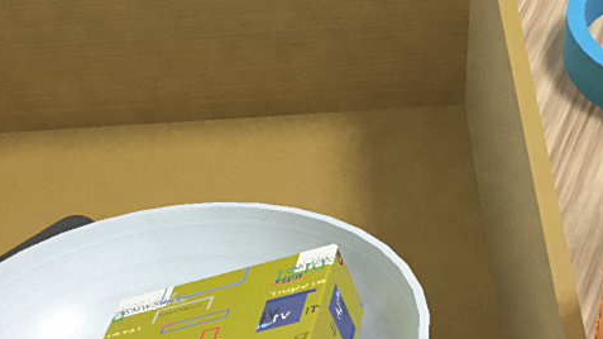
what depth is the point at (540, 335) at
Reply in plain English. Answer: 45.7 cm from the camera.
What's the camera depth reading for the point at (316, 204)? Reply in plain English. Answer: The point at (316, 204) sits about 60.7 cm away.
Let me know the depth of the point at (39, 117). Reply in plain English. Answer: Close to 63.9 cm.
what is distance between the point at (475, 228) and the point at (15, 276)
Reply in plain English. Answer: Just about 18.7 cm.
